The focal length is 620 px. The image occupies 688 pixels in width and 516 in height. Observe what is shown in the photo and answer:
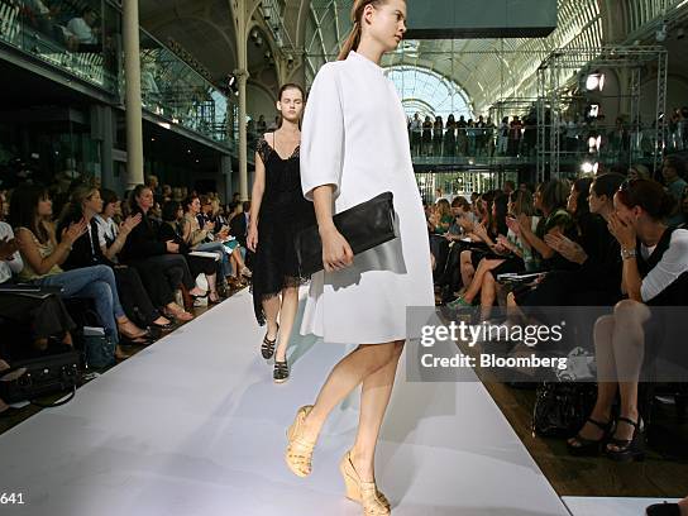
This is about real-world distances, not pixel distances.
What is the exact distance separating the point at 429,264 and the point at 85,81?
8.66 metres

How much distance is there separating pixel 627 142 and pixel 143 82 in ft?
31.2

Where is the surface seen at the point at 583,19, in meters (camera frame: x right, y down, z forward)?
(9.16, -9.11, 23.74)

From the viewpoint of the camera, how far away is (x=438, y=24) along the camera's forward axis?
12.5 meters

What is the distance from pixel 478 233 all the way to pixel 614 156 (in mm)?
8708

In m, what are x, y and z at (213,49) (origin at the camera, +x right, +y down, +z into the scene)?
(-5.06, -8.05, 23.85)

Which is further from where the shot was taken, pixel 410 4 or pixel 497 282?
pixel 410 4

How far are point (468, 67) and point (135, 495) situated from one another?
22.5 m

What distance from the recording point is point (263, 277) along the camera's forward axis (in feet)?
12.9

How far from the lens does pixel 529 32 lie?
43.5 feet

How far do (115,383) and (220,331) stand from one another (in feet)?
5.89

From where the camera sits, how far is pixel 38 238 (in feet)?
14.3

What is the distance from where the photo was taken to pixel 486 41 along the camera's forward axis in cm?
2540

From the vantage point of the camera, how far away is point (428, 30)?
12624 millimetres

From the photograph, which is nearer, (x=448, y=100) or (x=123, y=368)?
(x=123, y=368)

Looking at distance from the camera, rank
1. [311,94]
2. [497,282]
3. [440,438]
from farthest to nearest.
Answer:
[497,282]
[440,438]
[311,94]

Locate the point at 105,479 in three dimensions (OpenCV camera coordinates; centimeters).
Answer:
(-92, 85, 236)

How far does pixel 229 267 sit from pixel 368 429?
7.60 m

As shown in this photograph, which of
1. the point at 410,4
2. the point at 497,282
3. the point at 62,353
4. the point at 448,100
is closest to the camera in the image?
the point at 62,353

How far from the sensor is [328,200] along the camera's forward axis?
192 centimetres

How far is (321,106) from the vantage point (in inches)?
76.4

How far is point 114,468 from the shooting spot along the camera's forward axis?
2.48 m

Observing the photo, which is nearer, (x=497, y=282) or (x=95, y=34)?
(x=497, y=282)
